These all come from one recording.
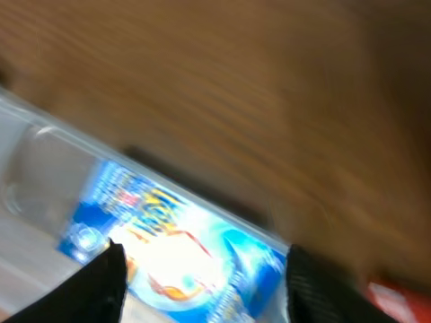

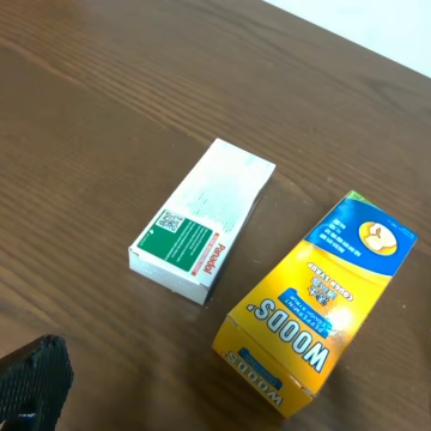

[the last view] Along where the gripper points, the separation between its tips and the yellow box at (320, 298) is 100 mm.
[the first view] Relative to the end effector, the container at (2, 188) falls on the left.
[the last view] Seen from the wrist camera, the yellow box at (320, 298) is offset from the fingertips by 41 mm to the right.
